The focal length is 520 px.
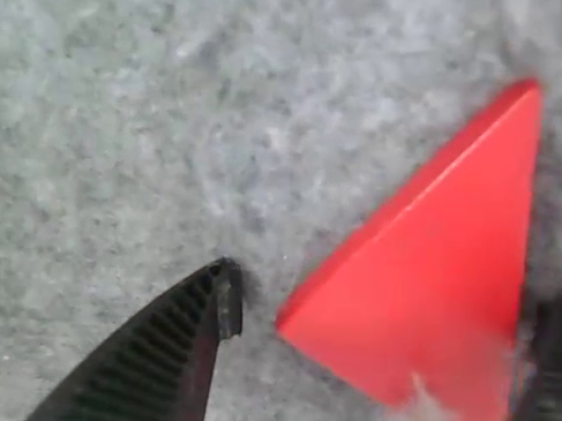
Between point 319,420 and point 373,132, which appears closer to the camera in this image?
point 373,132

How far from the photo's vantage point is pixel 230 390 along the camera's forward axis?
136 millimetres

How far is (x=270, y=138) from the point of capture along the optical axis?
0.334ft

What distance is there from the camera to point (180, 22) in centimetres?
9.3

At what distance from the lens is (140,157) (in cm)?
10.7

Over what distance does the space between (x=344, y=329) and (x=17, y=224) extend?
7.5cm

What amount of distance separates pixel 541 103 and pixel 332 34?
0.04 meters

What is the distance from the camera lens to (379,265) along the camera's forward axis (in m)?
0.10

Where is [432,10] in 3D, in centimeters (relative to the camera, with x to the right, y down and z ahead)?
(2.6, -3.4, 8.8)

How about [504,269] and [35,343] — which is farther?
[35,343]

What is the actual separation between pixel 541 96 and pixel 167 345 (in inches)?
3.19

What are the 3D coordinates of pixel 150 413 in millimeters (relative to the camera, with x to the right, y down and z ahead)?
(-20, 31, 82)

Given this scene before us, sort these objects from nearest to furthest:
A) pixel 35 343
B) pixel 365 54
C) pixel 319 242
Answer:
1. pixel 365 54
2. pixel 319 242
3. pixel 35 343

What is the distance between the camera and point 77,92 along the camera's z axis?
10.1 centimetres

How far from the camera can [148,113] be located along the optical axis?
10.2cm

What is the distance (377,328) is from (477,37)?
0.195 feet

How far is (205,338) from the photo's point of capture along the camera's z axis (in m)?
0.10

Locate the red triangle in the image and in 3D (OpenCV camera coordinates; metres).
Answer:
(428, 318), at (0.030, 0.022, 0.108)
